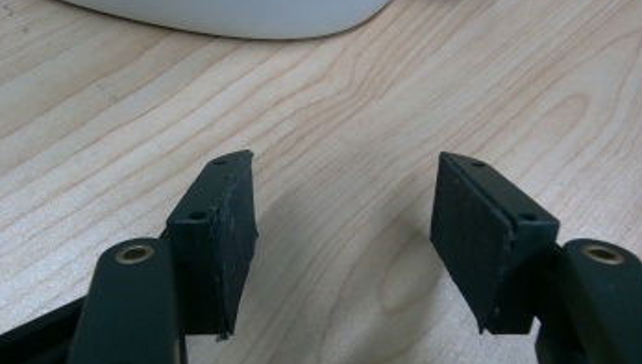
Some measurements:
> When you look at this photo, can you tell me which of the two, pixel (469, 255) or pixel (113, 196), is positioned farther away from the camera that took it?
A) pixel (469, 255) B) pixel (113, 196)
B) pixel (113, 196)
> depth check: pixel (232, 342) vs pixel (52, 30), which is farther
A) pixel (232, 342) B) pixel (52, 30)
B) pixel (52, 30)
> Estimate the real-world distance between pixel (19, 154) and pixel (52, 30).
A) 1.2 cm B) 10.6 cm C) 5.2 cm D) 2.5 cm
C) 5.2 cm
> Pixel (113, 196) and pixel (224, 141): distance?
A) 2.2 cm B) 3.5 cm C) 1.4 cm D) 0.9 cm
B) 3.5 cm
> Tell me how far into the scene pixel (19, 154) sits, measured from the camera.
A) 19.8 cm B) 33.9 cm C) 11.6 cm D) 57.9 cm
C) 11.6 cm
